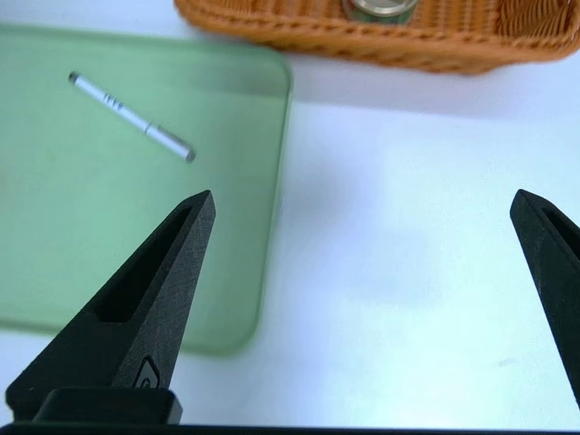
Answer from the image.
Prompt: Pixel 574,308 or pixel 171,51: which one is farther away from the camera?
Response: pixel 171,51

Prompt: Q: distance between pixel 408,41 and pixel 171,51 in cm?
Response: 22.4

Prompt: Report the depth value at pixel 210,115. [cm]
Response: 36.3

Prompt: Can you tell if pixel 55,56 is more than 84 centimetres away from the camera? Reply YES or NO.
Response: NO

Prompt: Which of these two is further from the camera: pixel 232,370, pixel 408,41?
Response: pixel 232,370

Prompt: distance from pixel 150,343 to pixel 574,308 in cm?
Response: 8.9

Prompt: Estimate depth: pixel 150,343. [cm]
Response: 7.8

